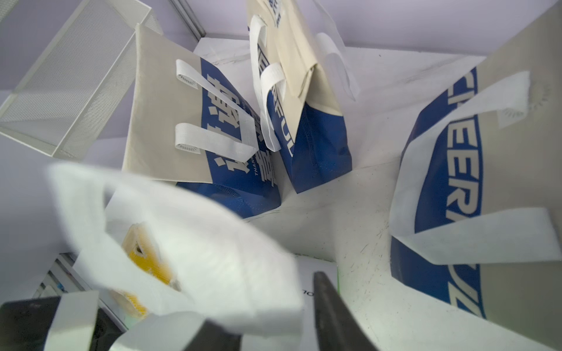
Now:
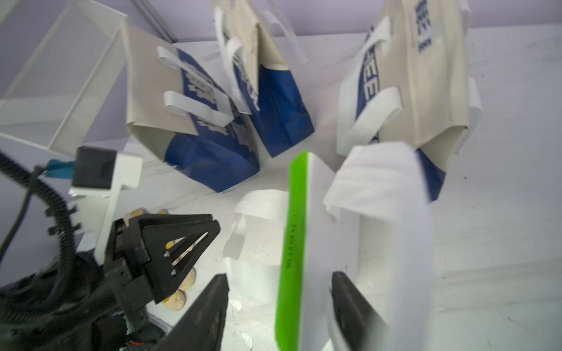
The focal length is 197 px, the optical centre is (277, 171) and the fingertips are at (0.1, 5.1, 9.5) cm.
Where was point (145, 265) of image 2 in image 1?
out of view
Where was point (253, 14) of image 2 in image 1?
[309, 46]
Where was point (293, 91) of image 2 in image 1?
[339, 136]
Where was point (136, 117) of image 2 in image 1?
[133, 165]
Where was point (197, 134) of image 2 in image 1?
[211, 180]
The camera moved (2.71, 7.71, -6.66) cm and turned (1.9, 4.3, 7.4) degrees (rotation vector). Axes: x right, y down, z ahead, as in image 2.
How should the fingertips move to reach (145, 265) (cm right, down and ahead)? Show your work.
Same point in image 1: out of view, so can't triangulate
Depth ≈ 18.1 cm
Right of the camera ≈ -12.2 cm
Down from the camera ≈ 8.1 cm
From the fingertips = (right, down, depth) − fingertips = (-12.2, 8.1, 18.1) − (0.1, 5.1, 9.5) = (-12.3, 3.0, 8.6) cm
Between the fingers? no
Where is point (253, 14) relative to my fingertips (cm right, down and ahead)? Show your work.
Same point in image 1: (309, 46)
Lens distortion: small, but non-square pixels can throw off triangulation
Depth ≈ 20.6 cm
Right of the camera ≈ -2.5 cm
Down from the camera ≈ -15.4 cm
From the fingertips = (right, down, depth) − fingertips = (-2.5, -15.4, 20.6) − (0.1, 5.1, 9.5) = (-2.6, -20.5, 11.1) cm
Between the fingers? no
